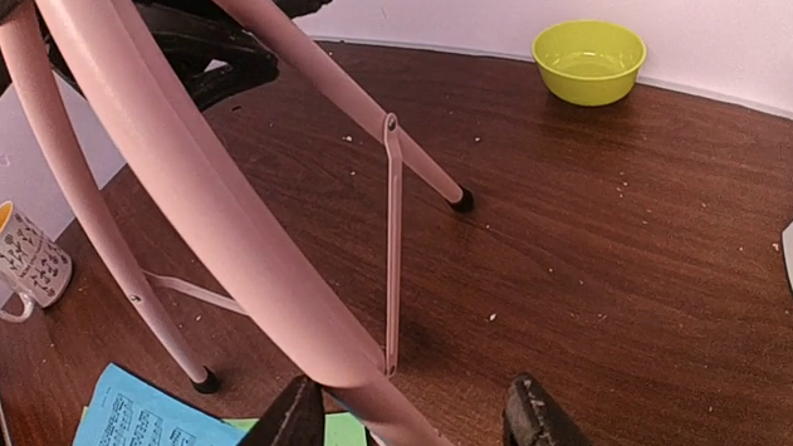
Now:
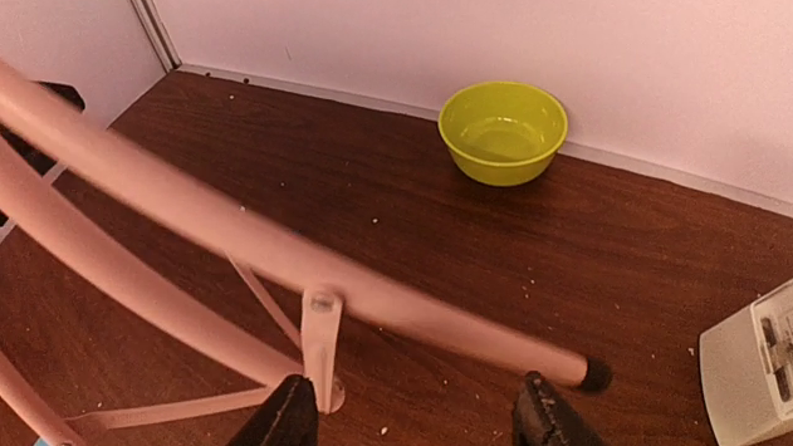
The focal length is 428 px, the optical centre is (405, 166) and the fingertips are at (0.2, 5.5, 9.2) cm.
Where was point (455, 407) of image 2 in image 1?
[561, 293]
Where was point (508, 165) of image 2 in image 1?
[592, 79]
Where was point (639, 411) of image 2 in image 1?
[732, 298]
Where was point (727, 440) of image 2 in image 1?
out of view
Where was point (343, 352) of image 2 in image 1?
[453, 247]
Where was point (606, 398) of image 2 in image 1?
[701, 285]
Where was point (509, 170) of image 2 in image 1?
[594, 84]
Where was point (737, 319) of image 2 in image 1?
out of view
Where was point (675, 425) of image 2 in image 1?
[767, 313]
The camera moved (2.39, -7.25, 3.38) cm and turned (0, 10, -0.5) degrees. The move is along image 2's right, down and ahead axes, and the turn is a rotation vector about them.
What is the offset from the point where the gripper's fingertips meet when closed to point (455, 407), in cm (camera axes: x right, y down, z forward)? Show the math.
Same point in image 1: (561, 293)
Lens distortion: too large to triangulate
Depth ≈ 25.1 cm
Right of the camera ≈ 3.3 cm
Down from the camera ≈ 16.0 cm
Offset = (right, down, depth) − fingertips = (3.3, 16.0, 25.1) − (0.2, 5.5, 9.2) = (3.1, 10.5, 15.9) cm
Between the fingers? no
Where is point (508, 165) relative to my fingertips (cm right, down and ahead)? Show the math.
Same point in image 1: (592, 79)
Lens distortion: too large to triangulate
Depth ≈ 32.6 cm
Right of the camera ≈ 8.0 cm
Down from the camera ≈ -0.1 cm
Offset = (right, down, depth) − fingertips = (8.0, -0.1, 32.6) − (0.2, 5.5, 9.2) = (7.8, -5.6, 23.4) cm
Between the fingers? no
